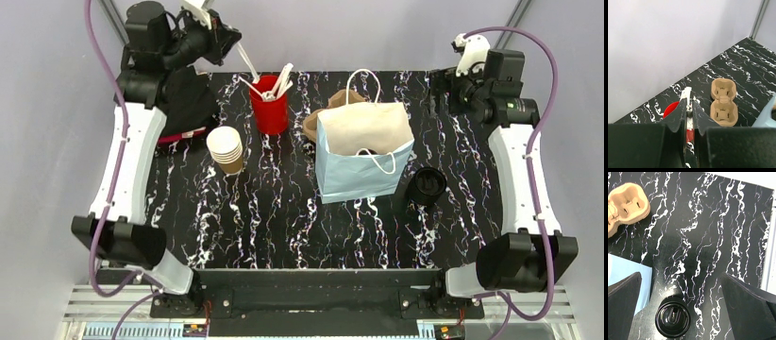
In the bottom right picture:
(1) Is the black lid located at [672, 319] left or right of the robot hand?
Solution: left
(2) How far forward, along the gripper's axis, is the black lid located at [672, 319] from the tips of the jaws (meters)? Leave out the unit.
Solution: 0.023
